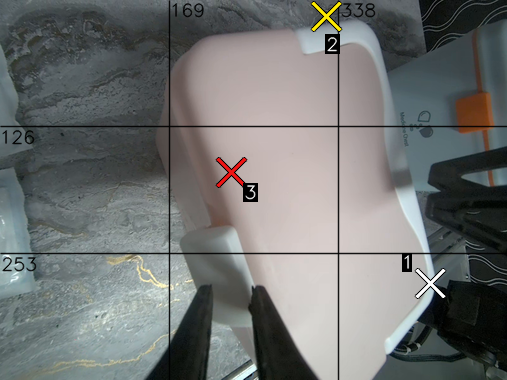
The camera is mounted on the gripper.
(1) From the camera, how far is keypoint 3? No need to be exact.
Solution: 102 mm
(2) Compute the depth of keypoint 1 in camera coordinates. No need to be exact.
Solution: 184 mm
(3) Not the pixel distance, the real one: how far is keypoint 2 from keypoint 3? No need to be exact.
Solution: 385 mm
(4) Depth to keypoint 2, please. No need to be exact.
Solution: 353 mm
